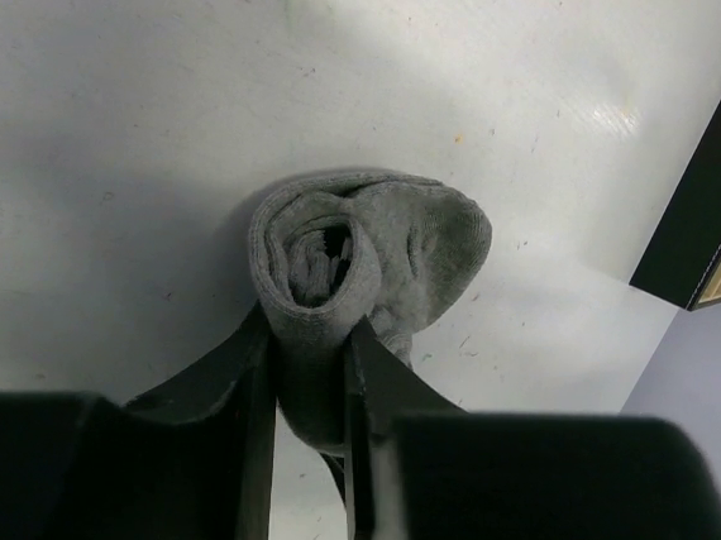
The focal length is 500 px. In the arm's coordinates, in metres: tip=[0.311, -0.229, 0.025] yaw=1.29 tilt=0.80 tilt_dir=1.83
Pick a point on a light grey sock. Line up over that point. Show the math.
Light grey sock: at (385, 247)
Going straight down, the gripper lands at: (283, 289)
Gap right in the image ≈ 0.026 m
Gap up in the image ≈ 0.015 m
Image right, in the arm's axes = (cos(yaw), sin(yaw)) = (cos(1.29), sin(1.29)) = (0.277, 0.961)
Image up, in the arm's axes = (-sin(yaw), cos(yaw)) = (-0.961, 0.277)
Move = gap right * image right + gap up * image up = 0.026 * (0.277, 0.961) + 0.015 * (-0.961, 0.277) = (-0.007, 0.029) m
Goal = tip + move = (0.311, -0.229) + (-0.007, 0.029) = (0.304, -0.200) m
Distance to move = sqrt((-0.007)^2 + 0.029^2) = 0.030 m
Already lined up (within 0.02 m)? 0.030 >= 0.02, so no
